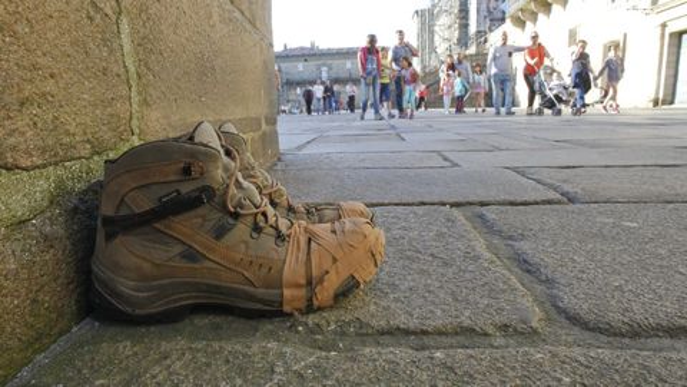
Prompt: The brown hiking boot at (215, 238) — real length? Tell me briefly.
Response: Estimated 29.2 cm.

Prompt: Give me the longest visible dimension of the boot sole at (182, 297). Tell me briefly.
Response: It's about 27.8 cm long.

